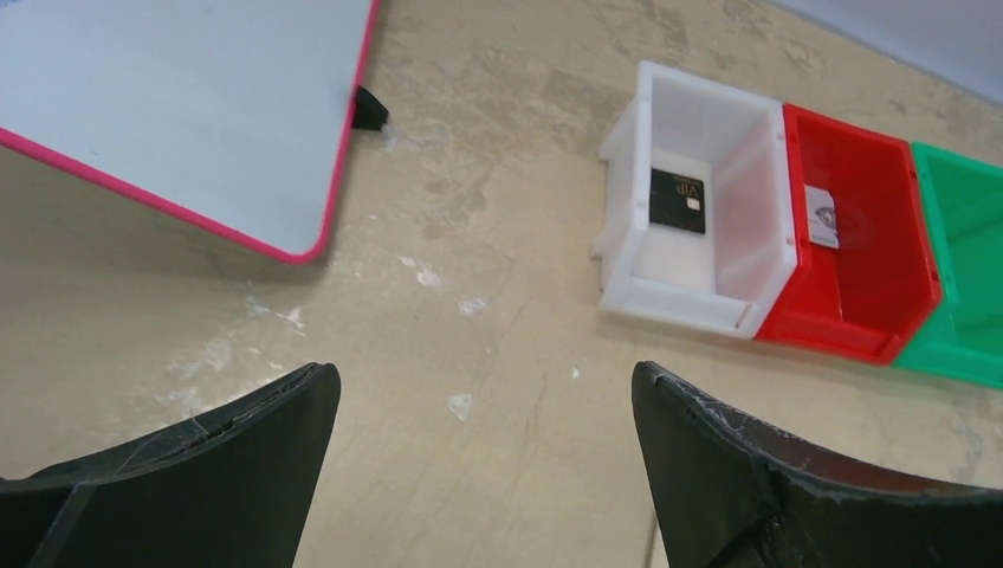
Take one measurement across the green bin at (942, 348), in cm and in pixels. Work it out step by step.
Actual size ~ 18.1 cm
Opposite edges: (947, 376), (966, 158)
Apparent size = sqrt((966 - 947)**2 + (376 - 158)**2) = 219 px
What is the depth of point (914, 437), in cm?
40.8
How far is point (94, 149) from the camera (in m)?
0.225
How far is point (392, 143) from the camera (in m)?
0.388
